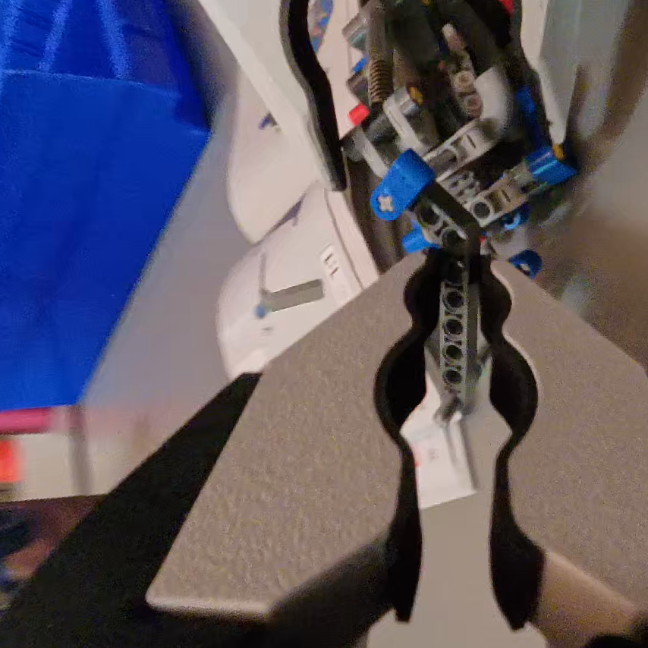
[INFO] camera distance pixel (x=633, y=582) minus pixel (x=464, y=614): -4.8 in
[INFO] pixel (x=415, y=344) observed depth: 4.1 in
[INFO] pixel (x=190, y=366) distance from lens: 14.5 in
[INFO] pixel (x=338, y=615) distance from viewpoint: 2.7 in
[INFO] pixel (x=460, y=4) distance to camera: 6.3 in
